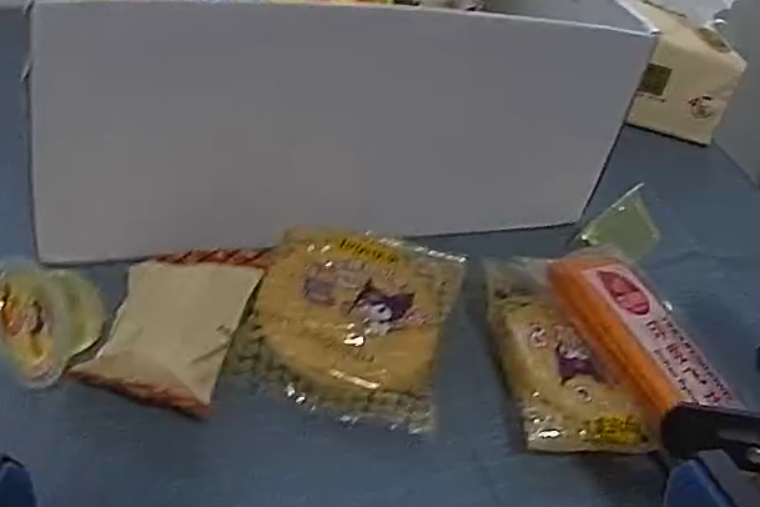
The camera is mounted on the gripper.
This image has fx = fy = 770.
Input: Is the jelly cup the wrong answer to 'which is more to the right in this image, the jelly cup or the round yellow cake pack located at column 356, row 325?'
Output: yes
Input: Suppose a robot drags the tissue box located at column 686, row 76 a little to the right. Relative to the image, is that away from the centre or toward the centre?
Output: away from the centre
Input: Would a hand coming straight in from the left edge of the frame pass the round yellow cake pack located at column 356, row 325's horizontal position before reaching the jelly cup's?
Output: no
Input: Seen from the reverse side of a transparent slide of this photo, which side of the long orange wafer pack located at column 633, row 325 is the tan packet located at column 171, row 331 on: left or right?
Output: right
Input: False or true: the round yellow cake pack located at column 356, row 325 is not larger than the jelly cup in real life?
Output: false
